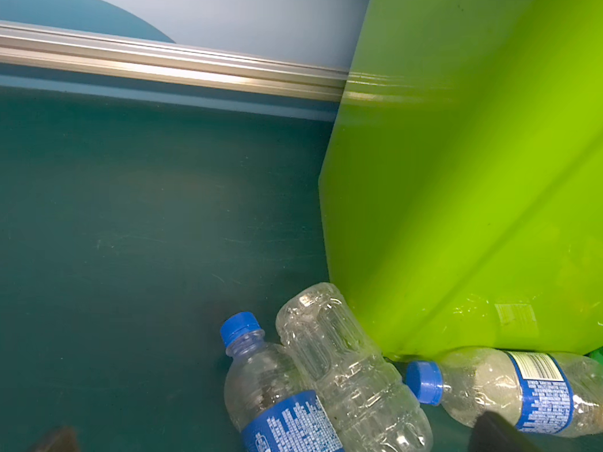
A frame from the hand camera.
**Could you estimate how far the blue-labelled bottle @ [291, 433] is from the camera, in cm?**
24.0

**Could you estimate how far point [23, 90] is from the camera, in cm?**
42.1

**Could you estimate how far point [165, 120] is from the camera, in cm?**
45.0

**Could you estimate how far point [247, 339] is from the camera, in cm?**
28.3

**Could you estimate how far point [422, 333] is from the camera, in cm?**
30.6

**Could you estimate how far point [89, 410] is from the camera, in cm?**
26.4

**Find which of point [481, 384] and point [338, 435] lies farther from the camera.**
point [481, 384]

